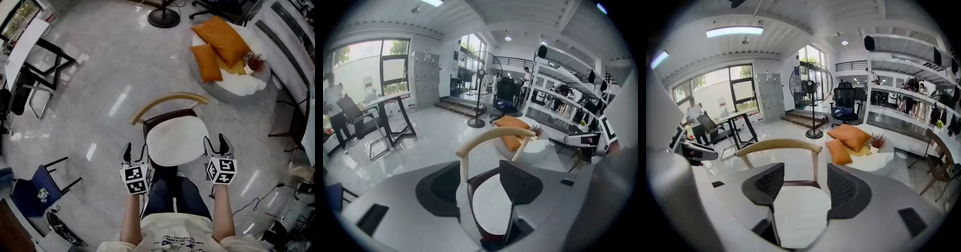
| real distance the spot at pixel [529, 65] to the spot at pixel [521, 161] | 8.42 m |
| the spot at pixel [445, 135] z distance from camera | 1.29 m |
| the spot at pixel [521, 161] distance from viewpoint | 0.89 m |
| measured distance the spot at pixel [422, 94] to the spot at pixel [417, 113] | 0.67 m |
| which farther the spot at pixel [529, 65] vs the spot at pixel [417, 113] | The spot at pixel [529, 65] |
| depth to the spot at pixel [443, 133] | 1.34 m |
